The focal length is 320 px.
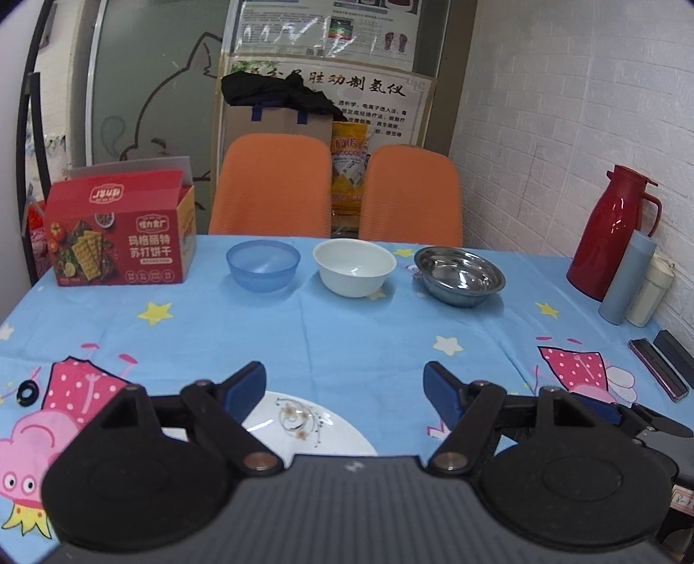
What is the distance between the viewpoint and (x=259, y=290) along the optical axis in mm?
404

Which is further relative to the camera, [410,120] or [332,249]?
[410,120]

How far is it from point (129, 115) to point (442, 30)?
1.501m

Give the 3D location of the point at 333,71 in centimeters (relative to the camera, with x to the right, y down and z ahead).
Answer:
(-10.8, -92.9, 116.1)

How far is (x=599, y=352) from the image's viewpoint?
0.398m

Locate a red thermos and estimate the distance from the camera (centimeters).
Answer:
[611,234], 51.7 centimeters

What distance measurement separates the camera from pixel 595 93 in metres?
0.579

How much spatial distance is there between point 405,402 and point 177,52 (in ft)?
5.201

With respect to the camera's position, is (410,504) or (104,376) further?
(104,376)

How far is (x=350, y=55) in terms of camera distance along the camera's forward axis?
3.701ft

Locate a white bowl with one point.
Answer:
(355,267)

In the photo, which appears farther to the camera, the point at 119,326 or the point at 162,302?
the point at 162,302

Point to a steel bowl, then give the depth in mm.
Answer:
[460,275], 505 mm

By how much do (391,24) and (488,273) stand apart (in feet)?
4.152

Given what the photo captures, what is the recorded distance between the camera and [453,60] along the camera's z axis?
3.860ft

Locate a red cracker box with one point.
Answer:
[122, 229]

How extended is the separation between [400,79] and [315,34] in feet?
1.402

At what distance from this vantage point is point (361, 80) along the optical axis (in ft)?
3.924

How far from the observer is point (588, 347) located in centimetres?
41.1

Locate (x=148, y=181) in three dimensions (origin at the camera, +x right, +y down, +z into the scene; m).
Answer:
(-0.276, -0.141, 0.345)

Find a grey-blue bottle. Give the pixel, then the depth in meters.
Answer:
[626,278], 0.450 meters

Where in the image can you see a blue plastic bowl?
(263, 265)

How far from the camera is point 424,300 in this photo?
18.27 inches
